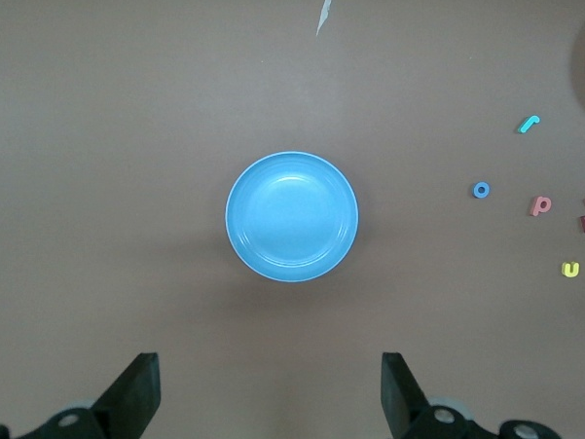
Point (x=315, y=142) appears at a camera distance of 22 inches.
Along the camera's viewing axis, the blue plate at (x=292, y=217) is 23 inches out.
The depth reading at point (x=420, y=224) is 23 inches.
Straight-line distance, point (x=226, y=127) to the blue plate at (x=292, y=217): 7 inches.
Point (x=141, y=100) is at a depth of 22 inches.
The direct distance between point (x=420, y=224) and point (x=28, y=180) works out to 24 inches.
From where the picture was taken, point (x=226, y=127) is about 22 inches away.
